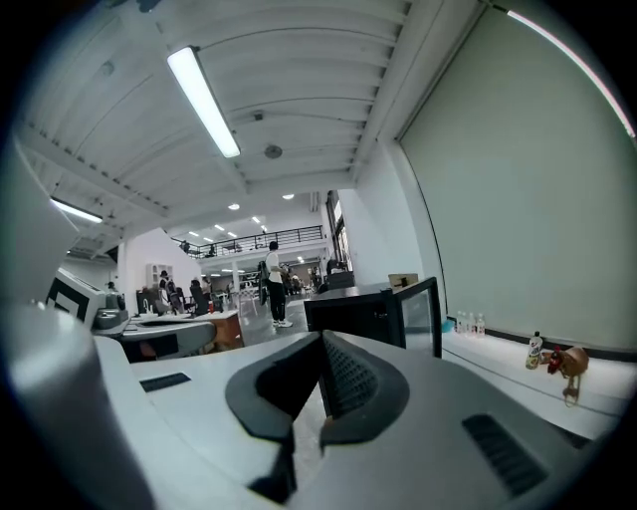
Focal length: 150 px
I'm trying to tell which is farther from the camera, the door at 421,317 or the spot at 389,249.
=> The spot at 389,249
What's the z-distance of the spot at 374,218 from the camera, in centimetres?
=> 223.8 cm
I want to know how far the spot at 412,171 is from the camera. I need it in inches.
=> 59.7 in
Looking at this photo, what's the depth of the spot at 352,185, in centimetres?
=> 271.8 cm
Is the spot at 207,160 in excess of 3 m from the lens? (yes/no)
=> No
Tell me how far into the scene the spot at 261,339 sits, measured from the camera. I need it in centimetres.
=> 246.8 cm
